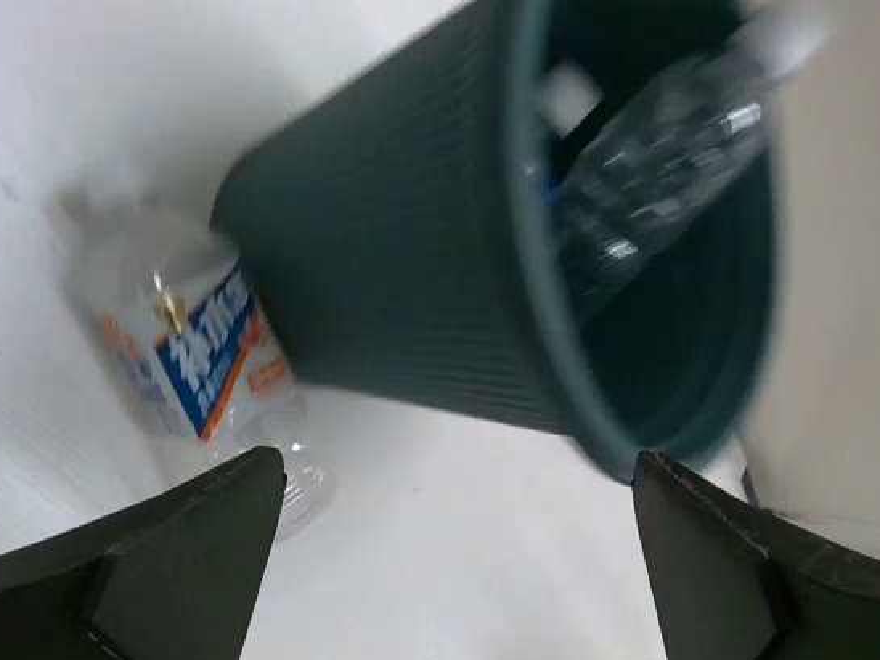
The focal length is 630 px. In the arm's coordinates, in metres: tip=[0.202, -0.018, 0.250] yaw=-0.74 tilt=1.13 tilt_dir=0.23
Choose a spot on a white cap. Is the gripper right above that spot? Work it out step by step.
White cap: at (781, 36)
Where the gripper would land: (84, 412)
Gap right in the picture ≈ 0.187 m
Gap up in the picture ≈ 0.166 m
Picture right, in the arm's axes = (cos(yaw), sin(yaw)) = (cos(-0.74), sin(-0.74)) = (0.738, -0.674)
Picture up, in the arm's axes = (-sin(yaw), cos(yaw)) = (0.674, 0.738)
Move = gap right × picture right + gap up × picture up = 0.187 × (0.738, -0.674) + 0.166 × (0.674, 0.738) = (0.250, -0.004) m
New position = tip + move = (0.202, -0.018) + (0.250, -0.004) = (0.452, -0.022) m
Distance to move = √(0.250² + (-0.004)²) = 0.250 m
Lined up (within 0.02 m)? 0.250 ≥ 0.02, so no
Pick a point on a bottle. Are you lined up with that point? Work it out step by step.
Bottle: at (691, 132)
Where the gripper would land: (84, 412)
Gap right in the picture ≈ 0.174 m
Gap up in the picture ≈ 0.129 m
Picture right, in the arm's axes = (cos(yaw), sin(yaw)) = (cos(-0.74), sin(-0.74)) = (0.738, -0.674)
Picture up, in the arm's axes = (-sin(yaw), cos(yaw)) = (0.674, 0.738)
Move = gap right × picture right + gap up × picture up = 0.174 × (0.738, -0.674) + 0.129 × (0.674, 0.738) = (0.215, -0.022) m
New position = tip + move = (0.202, -0.018) + (0.215, -0.022) = (0.417, -0.040) m
Distance to move = √(0.215² + (-0.022)²) = 0.216 m
Lined up (within 0.02 m)? 0.216 ≥ 0.02, so no
